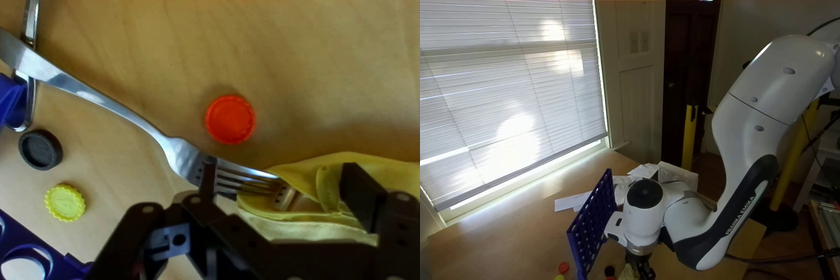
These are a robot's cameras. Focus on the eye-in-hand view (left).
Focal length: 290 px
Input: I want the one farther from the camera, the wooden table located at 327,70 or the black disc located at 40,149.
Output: The black disc is further.
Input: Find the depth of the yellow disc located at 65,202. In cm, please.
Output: The yellow disc located at 65,202 sits about 22.8 cm away.
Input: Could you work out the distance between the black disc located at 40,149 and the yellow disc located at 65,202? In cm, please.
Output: Best guess: 4.6 cm.
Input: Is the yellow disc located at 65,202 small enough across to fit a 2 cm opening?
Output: no
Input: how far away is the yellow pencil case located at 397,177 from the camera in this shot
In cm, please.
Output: It's 15.8 cm away.
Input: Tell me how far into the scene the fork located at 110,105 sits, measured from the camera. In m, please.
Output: Close to 0.193 m.
